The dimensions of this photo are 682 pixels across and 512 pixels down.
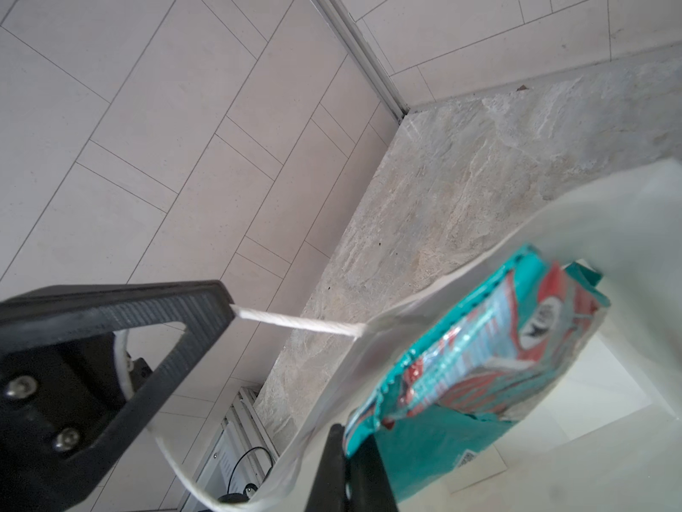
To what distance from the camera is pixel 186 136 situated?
0.522 m

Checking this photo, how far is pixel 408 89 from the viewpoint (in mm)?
676

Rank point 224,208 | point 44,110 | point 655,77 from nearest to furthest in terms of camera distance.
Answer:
1. point 655,77
2. point 44,110
3. point 224,208

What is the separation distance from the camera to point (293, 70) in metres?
0.595

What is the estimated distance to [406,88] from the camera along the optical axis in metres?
0.674

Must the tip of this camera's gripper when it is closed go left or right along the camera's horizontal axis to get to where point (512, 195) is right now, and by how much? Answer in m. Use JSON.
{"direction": "right", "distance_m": 0.243}

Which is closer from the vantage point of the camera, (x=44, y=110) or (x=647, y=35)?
(x=647, y=35)

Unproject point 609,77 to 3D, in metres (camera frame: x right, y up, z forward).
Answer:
(0.359, 0.222, 0.388)

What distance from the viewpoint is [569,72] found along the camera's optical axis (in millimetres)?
438

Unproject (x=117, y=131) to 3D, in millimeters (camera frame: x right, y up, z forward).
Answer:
(-346, 180, 472)

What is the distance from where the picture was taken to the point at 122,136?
1.565 ft

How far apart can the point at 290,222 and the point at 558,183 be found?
489 mm

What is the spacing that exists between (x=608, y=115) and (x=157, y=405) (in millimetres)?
531

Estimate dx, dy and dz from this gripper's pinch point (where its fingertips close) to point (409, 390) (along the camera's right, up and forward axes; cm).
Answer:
(1.8, 2.1, -1.2)

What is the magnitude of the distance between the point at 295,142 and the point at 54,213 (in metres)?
0.410

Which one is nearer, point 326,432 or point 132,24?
point 326,432

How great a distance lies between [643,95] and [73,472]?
0.582 metres

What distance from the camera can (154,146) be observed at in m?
0.501

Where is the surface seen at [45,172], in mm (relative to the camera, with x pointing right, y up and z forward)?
(-426, 113, 438)

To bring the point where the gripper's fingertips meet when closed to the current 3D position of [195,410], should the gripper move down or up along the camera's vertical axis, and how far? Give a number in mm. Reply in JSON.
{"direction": "down", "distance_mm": 257}

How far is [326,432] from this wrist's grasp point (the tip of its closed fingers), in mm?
61

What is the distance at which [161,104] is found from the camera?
19.51 inches

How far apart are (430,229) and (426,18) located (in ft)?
1.131

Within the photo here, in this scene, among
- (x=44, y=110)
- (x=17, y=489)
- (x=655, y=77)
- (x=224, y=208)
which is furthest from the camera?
(x=224, y=208)

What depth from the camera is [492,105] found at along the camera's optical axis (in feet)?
1.684

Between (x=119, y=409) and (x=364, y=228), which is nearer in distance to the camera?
(x=119, y=409)

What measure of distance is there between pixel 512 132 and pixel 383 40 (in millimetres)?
323
